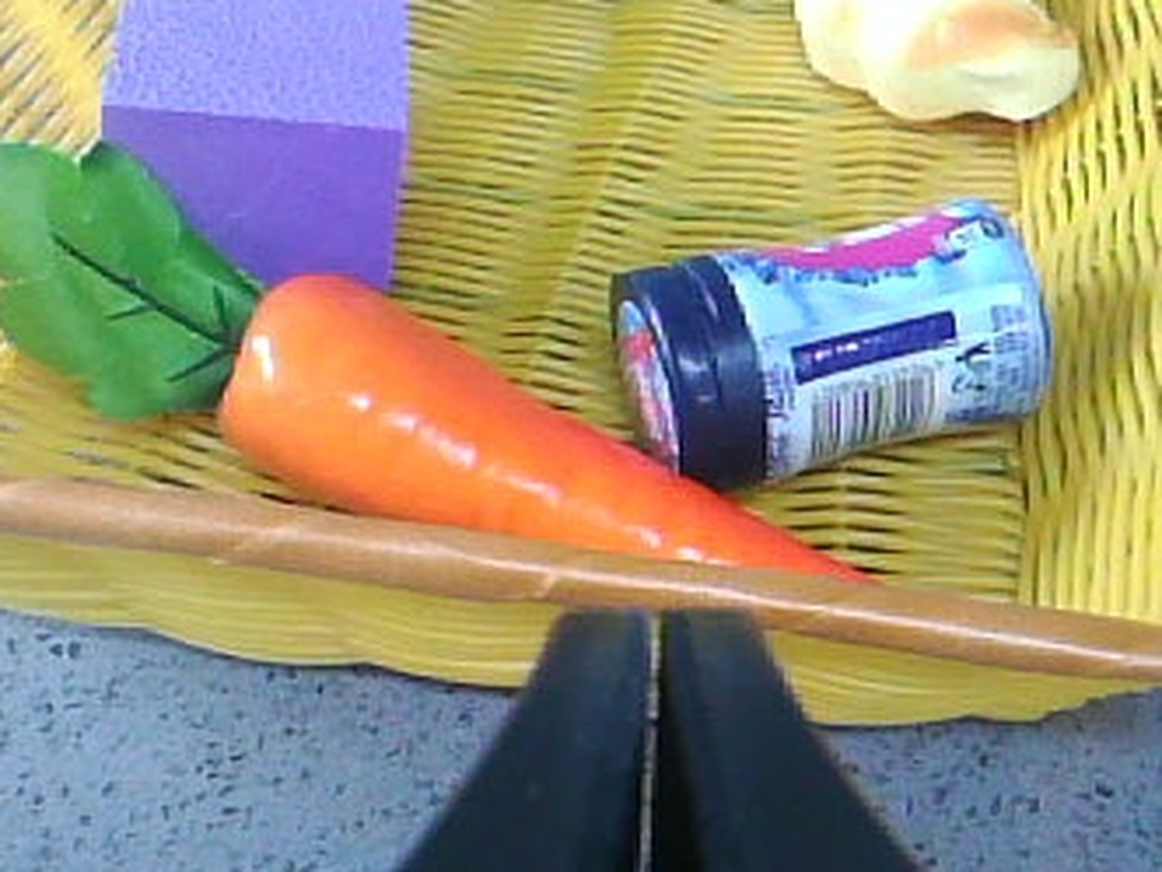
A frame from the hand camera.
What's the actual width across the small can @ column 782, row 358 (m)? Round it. 0.04 m
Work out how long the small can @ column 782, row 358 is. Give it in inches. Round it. 3 in
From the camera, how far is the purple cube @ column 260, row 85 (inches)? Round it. 14 in
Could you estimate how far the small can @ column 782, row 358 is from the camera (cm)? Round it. 33 cm
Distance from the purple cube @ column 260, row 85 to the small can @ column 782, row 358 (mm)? 121 mm
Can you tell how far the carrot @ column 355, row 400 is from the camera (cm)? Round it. 32 cm
